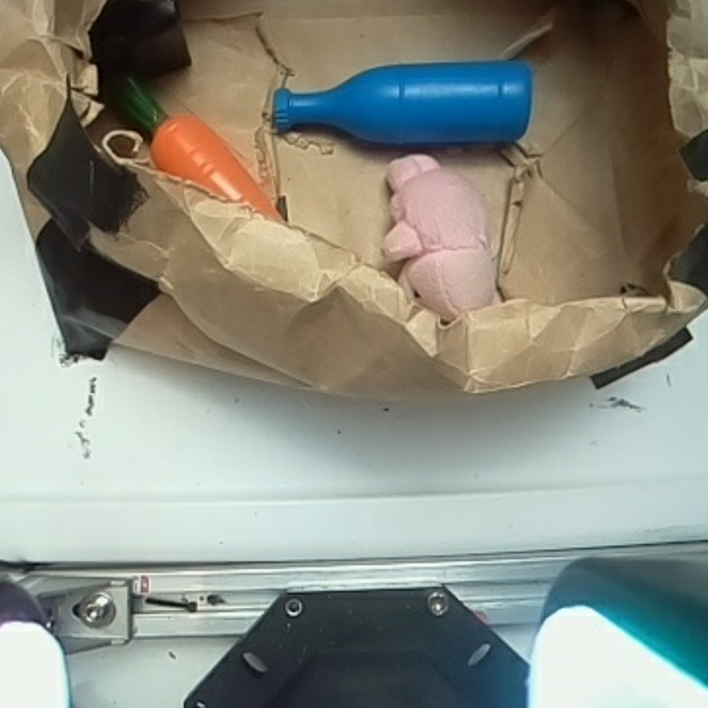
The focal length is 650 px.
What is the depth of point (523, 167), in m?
0.295
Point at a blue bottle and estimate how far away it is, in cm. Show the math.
Position in the image: (411, 102)
Opposite edges: (272, 110), (532, 101)
Size in the image = sqrt((532 - 272)^2 + (110 - 101)^2) = 260 px
True size: about 11.4 cm
Distance = focal length * true size / size in the image = 650 * 11.4 / 260 = 28.5 cm
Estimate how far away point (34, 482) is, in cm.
29.3
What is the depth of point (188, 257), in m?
0.194
